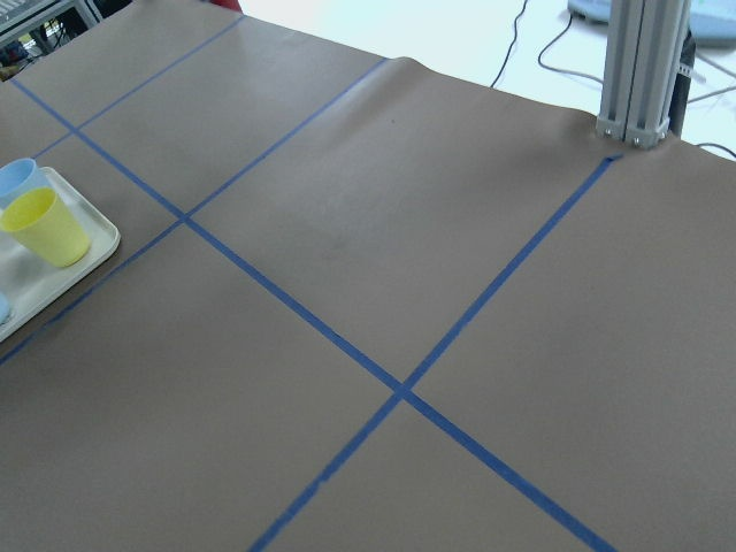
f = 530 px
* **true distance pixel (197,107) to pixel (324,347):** 555 millimetres
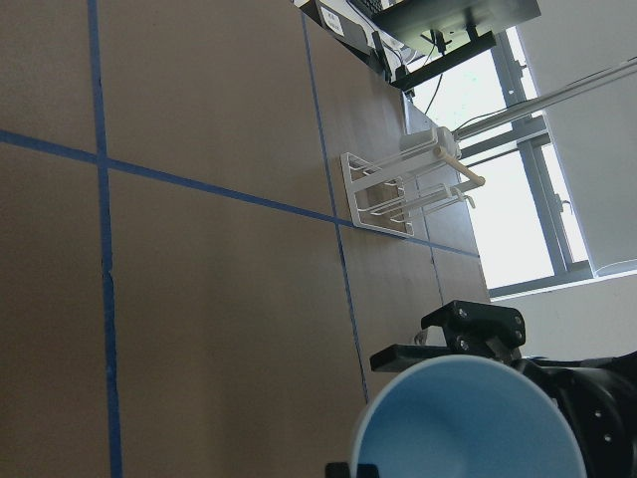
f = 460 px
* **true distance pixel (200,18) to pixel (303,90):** 214 millimetres
